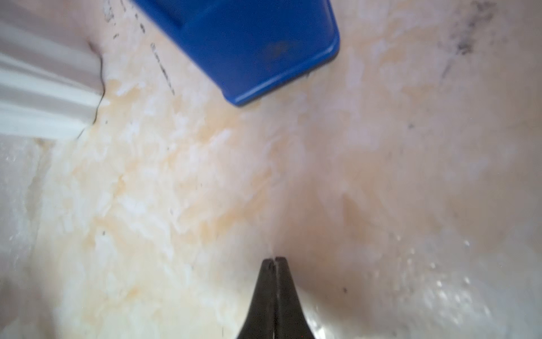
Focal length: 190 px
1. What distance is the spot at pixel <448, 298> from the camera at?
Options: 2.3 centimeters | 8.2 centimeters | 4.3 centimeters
8.2 centimeters
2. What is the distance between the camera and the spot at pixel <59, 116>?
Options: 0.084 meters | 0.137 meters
0.137 meters
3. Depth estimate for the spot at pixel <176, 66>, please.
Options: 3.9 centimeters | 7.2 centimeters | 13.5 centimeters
13.5 centimeters
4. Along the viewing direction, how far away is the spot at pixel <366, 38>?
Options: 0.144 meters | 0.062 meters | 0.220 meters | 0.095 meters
0.095 meters
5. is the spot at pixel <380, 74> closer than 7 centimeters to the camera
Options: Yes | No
No
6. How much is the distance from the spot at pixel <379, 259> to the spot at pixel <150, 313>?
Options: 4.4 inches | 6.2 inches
6.2 inches
